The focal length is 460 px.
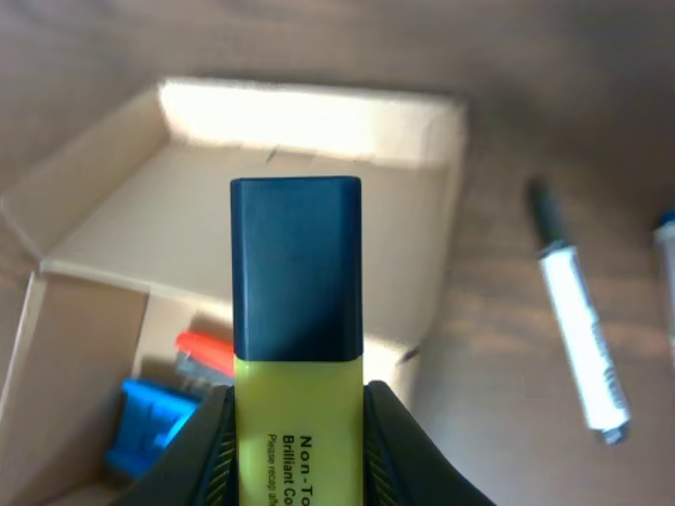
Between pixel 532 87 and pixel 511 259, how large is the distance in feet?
0.355

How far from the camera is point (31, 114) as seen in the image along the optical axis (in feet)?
1.182

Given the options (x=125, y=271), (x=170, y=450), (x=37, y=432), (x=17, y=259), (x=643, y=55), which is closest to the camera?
(x=170, y=450)

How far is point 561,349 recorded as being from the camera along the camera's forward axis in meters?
0.265

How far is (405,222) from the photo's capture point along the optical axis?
24.3 cm

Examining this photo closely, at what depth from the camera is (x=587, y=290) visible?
0.875 ft

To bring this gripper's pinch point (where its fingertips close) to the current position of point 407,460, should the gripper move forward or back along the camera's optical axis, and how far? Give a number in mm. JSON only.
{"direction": "back", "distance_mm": 29}

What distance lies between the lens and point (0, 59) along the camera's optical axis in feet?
1.232

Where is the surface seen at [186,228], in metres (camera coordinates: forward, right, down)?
(0.239, -0.081, -0.013)

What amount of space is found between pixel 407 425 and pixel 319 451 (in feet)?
0.057

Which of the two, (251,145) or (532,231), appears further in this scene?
(251,145)

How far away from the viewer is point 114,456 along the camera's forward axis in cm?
28.3

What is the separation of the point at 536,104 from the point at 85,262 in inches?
10.78

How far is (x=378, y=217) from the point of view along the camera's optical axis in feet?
0.806

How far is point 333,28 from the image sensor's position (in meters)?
0.320

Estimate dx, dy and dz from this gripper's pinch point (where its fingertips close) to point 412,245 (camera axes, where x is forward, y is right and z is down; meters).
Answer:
(0.135, 0.044, -0.038)

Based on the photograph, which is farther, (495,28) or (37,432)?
(495,28)

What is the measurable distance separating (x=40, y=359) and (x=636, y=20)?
391 mm

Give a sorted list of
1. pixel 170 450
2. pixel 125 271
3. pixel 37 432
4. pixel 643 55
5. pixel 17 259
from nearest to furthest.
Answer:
1. pixel 170 450
2. pixel 125 271
3. pixel 37 432
4. pixel 643 55
5. pixel 17 259

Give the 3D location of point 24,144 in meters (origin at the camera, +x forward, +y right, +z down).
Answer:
(0.357, -0.260, -0.090)

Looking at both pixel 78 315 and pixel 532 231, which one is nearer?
pixel 78 315

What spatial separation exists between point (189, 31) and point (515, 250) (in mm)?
285

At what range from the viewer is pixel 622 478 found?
250 millimetres

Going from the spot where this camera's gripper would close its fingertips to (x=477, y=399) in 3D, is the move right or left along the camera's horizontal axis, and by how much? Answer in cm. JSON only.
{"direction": "right", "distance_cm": 8.7}

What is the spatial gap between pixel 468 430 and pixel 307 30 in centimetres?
28.4

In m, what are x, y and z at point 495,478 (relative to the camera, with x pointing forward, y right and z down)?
(0.261, 0.088, 0.126)

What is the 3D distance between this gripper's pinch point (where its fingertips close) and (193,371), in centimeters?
21.4
